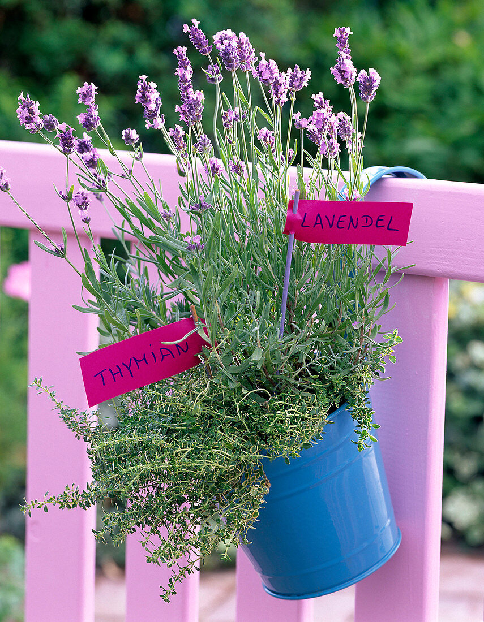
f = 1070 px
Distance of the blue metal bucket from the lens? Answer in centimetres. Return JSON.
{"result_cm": 84.3}
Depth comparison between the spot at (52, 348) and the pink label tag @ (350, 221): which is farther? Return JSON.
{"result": "spot at (52, 348)"}
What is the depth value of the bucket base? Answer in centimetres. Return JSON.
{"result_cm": 86.4}
